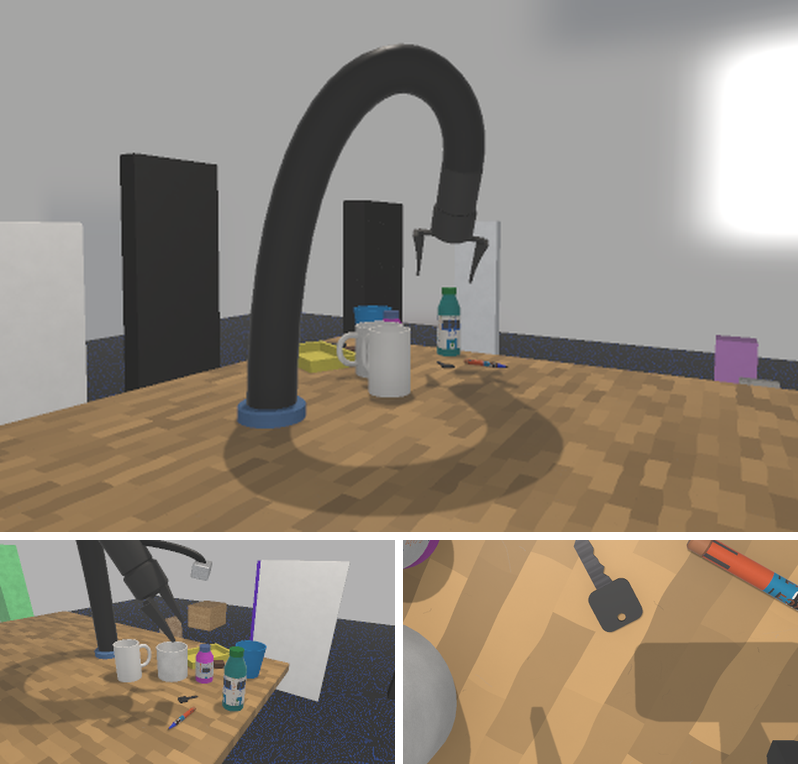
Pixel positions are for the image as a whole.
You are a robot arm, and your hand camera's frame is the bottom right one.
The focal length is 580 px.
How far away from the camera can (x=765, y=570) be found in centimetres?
26.3

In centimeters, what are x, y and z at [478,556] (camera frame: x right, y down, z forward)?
(-5.9, -4.6, 27.6)

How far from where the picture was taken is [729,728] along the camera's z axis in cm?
28.8

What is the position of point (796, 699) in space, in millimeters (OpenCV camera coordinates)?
(93, 22, 283)

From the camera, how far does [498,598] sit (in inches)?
11.02

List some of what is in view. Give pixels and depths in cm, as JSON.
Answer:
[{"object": "pen", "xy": [766, 580], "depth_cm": 26.2}, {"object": "key", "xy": [608, 591], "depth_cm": 27.3}]

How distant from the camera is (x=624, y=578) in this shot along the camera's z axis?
0.273 metres

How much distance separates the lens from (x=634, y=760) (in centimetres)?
29.5

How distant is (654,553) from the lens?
27.2 centimetres

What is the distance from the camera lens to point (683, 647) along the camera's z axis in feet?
0.921

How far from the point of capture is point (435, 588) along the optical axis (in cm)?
28.1
